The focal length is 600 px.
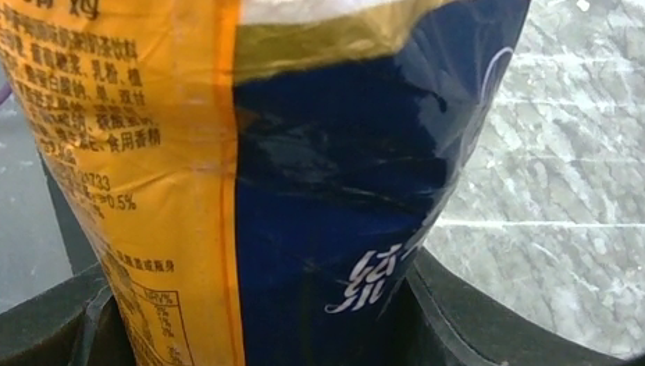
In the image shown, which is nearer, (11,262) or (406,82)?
(406,82)

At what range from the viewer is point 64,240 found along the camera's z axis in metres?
0.410

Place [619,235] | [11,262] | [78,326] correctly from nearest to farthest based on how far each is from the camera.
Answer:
[78,326]
[619,235]
[11,262]

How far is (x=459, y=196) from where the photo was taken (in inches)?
15.20

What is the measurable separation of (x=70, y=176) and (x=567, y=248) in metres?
0.358

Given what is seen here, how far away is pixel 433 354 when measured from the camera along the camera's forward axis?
0.087 metres

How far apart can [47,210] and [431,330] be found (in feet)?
1.270

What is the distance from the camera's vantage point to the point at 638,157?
37.6 cm

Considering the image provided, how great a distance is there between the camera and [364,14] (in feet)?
0.182

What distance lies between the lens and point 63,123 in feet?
0.204

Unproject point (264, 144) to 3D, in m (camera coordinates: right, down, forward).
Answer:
(-0.006, -0.004, 0.062)

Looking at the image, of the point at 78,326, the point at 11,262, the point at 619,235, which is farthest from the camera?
the point at 11,262

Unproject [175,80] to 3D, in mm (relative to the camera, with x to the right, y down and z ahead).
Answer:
(-14, -10, 57)

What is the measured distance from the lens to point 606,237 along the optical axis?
374mm

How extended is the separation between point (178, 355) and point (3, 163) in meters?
0.396

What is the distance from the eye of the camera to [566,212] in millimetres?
378

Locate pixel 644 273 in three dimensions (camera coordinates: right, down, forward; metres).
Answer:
(0.193, 0.054, 0.370)

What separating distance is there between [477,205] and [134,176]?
0.341m

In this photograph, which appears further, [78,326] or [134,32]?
[78,326]

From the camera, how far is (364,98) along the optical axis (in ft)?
0.199

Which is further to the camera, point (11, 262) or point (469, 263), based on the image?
point (11, 262)

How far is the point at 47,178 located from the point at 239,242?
390mm
